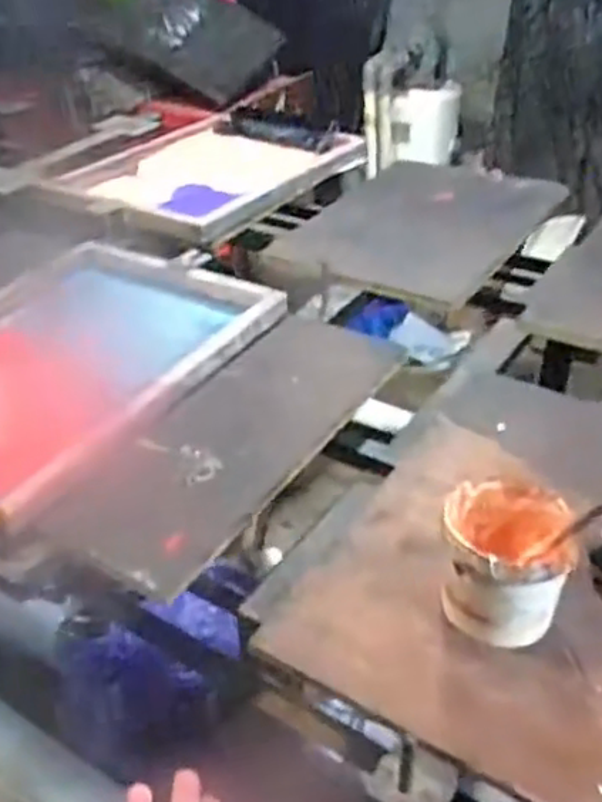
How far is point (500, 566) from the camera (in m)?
0.77
